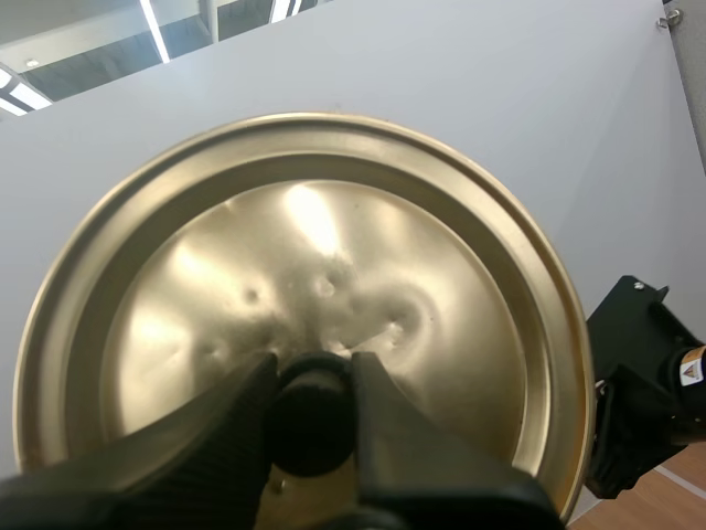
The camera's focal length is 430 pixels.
> How far away from the viewer does point (489,42) sit? (in centimetres)
51.1 centimetres
> Depth reading at the lid at (332,254)? (in centimetres)
14.3 centimetres
> how far apart point (489,42) and the lid at (332,254)
(in centimetres)
48.1 centimetres
> Give the depth of point (316,465) relative to the camera. (in centimetres)
11.0 centimetres
> How far does the camera sit from point (686,141)? (in centimetres)
62.4 centimetres
> How far away from the viewer does point (666,252) sit? (in centimetres)
63.8 centimetres
> depth from camera for point (237,315)
(in centimetres)
14.2 centimetres
> Point (516,337) closer than 7 centimetres to the lens?
No
